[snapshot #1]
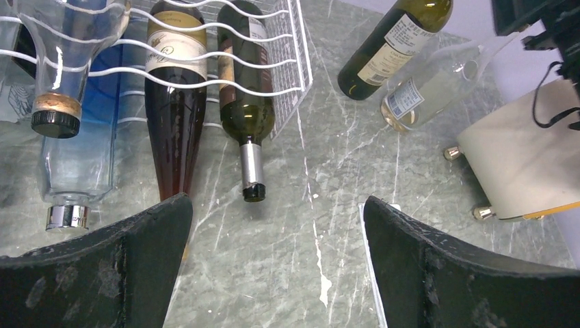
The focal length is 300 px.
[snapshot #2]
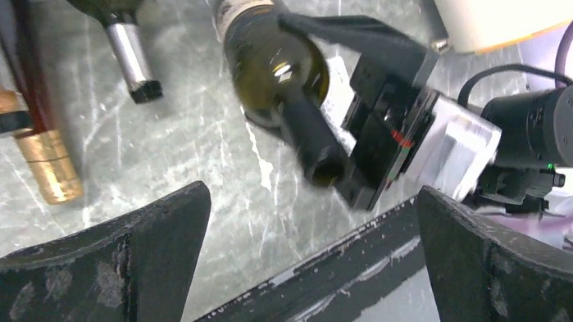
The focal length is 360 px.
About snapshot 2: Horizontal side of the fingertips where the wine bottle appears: left
